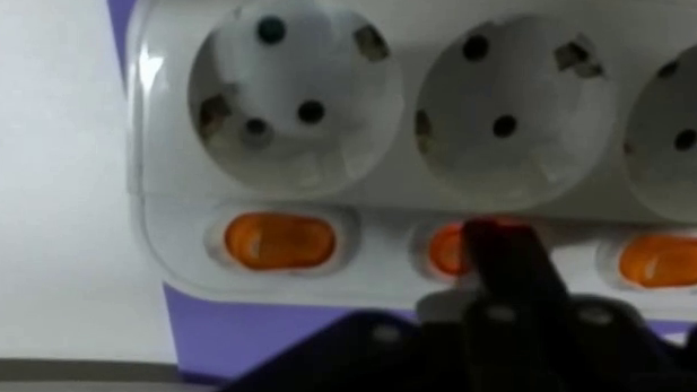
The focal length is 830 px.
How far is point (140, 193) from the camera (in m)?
0.156
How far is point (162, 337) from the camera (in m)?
0.217
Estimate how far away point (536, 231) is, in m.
0.170
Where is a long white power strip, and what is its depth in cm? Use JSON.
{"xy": [386, 88], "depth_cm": 15.5}
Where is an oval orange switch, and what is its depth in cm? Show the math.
Location: (271, 241)
Edge pixels: (224, 241), (336, 241)
Size in pixels = 336 - 224 = 112 px
Real size ≈ 2.2 cm
Distance = focal length · real size / size in pixels = 830 · 2.2 / 112 = 16.3 cm
